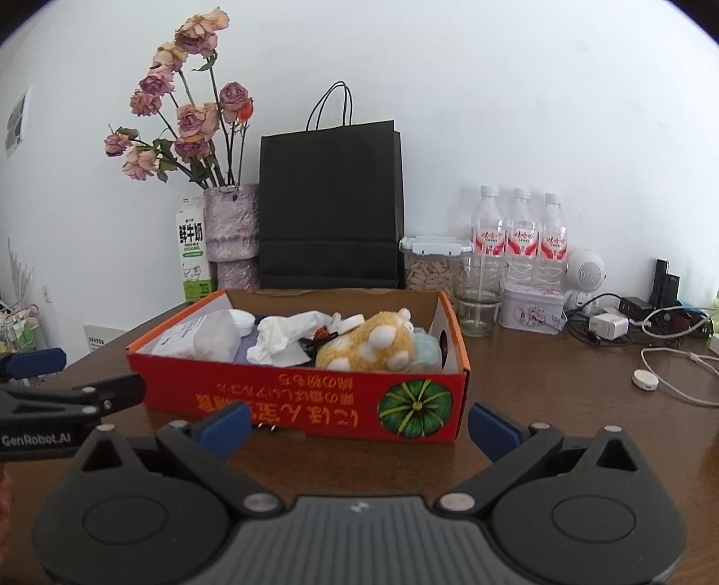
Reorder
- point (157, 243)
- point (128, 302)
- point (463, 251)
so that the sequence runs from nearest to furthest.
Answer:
1. point (463, 251)
2. point (157, 243)
3. point (128, 302)

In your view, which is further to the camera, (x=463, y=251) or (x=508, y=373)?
(x=463, y=251)

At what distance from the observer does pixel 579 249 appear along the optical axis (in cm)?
51.6

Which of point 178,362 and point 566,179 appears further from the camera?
point 566,179

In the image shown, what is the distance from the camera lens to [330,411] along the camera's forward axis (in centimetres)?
26.6

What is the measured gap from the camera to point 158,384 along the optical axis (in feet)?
0.942

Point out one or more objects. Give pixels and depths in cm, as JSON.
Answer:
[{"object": "crumpled white tissue", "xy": [283, 338], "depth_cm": 33.0}]

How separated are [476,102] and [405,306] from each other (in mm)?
426

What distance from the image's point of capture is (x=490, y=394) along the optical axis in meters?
0.336

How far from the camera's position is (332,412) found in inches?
10.49

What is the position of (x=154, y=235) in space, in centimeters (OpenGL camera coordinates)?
(-57.8, 25.2, -78.1)

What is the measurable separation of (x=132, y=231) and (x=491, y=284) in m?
0.962

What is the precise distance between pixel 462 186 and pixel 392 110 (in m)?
0.203

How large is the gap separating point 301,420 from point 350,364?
0.068 meters

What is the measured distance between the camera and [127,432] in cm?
26.7

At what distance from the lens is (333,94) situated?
1.823 feet

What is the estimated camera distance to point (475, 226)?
545 mm

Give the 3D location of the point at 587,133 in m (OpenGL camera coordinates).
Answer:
(0.442, 0.375, -0.460)
